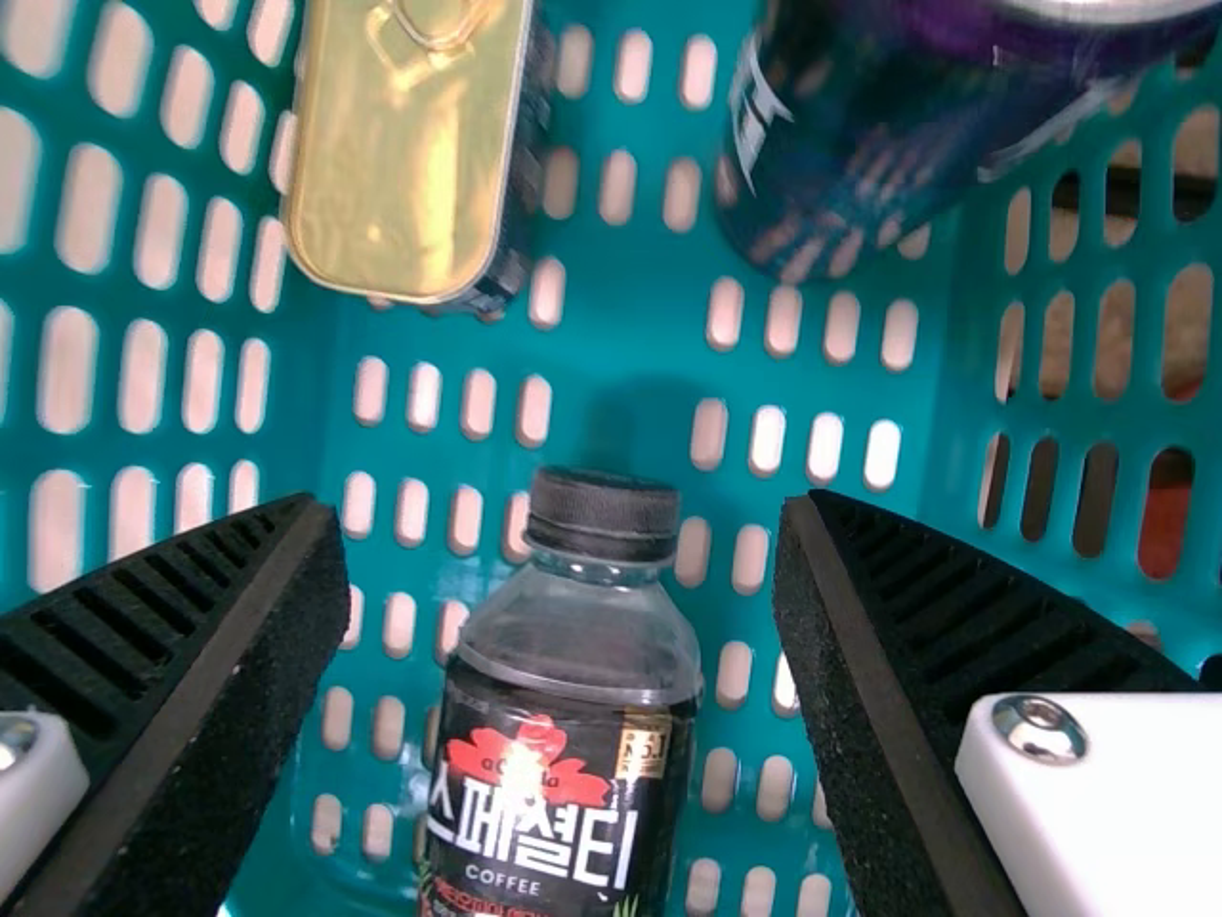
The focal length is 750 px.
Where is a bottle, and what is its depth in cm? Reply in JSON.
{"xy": [575, 686], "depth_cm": 17.2}
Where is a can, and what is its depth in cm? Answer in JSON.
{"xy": [422, 94], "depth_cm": 18.5}
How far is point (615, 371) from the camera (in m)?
0.236
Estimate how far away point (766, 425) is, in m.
0.234
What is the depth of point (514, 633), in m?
0.180
